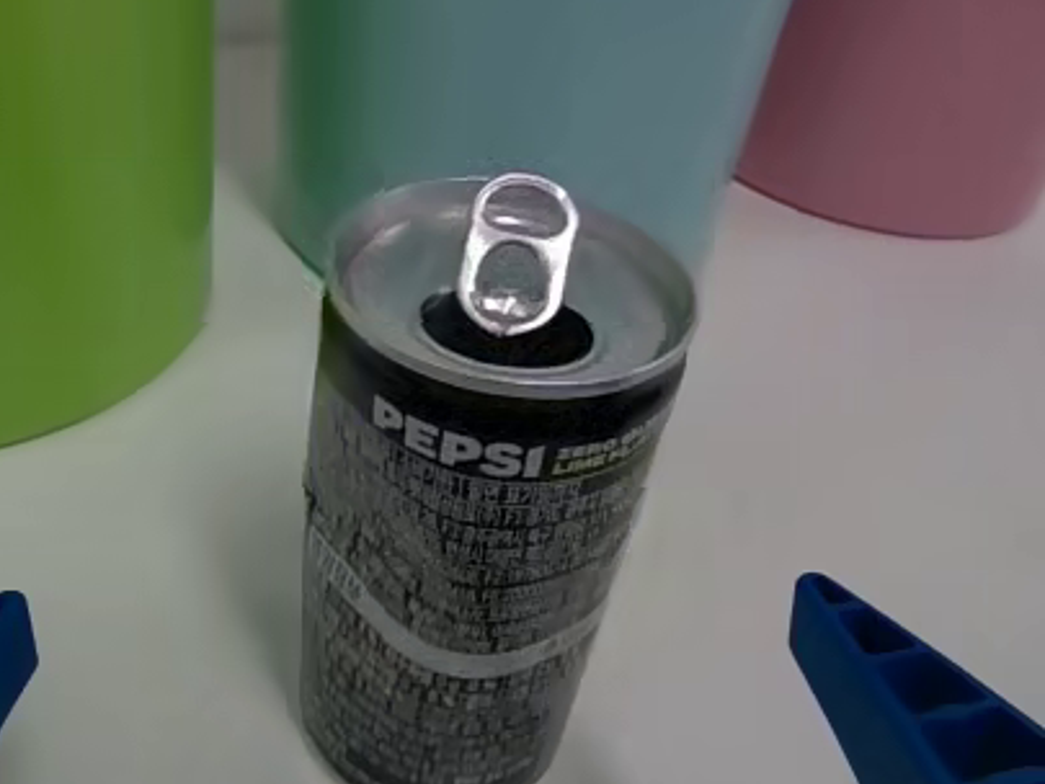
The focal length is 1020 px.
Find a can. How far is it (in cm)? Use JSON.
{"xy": [494, 491], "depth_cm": 13.0}
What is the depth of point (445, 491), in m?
0.132
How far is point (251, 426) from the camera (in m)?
0.267
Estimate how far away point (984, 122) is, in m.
0.358
